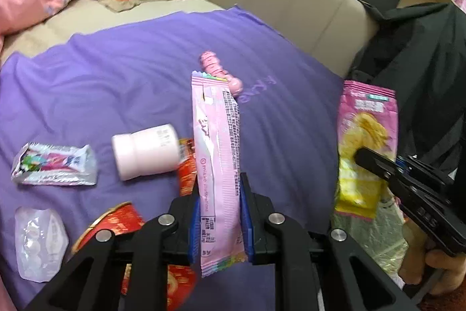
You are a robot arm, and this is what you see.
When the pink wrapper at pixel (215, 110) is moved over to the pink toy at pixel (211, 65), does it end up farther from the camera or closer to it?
farther
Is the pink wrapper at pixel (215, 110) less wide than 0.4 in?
no
